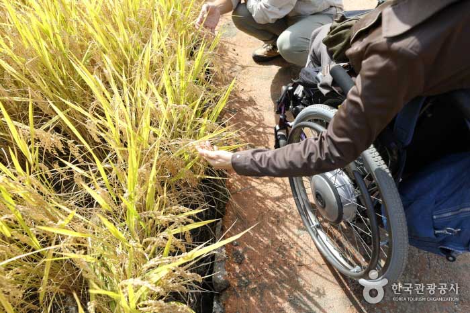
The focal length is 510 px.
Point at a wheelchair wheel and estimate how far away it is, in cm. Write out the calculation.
Location: (351, 208)
Endpoints: (303, 110), (389, 281)
Size in the image = sqrt((389 - 303)^2 + (281 - 110)^2) = 191 px
Physical size ≈ 58.0 cm
Depth = focal length * physical size / size in the image = 510 * 58.0 / 191 = 154.9 cm
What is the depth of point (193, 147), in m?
1.568
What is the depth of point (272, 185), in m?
1.989
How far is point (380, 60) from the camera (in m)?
1.152
